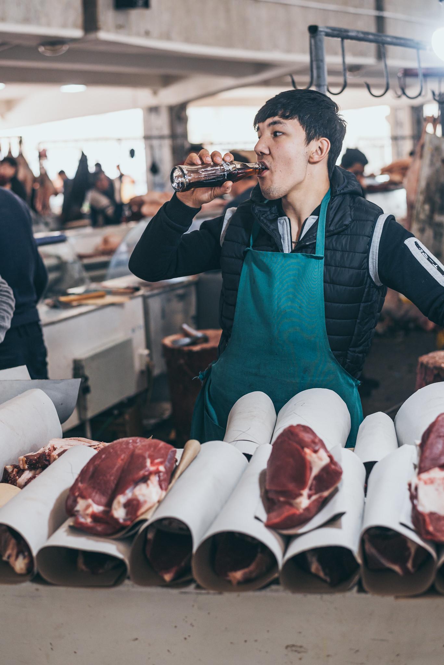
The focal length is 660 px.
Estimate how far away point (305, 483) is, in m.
1.258
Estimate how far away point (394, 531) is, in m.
1.186
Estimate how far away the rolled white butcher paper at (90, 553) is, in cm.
124.6
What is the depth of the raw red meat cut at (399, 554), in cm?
120.4
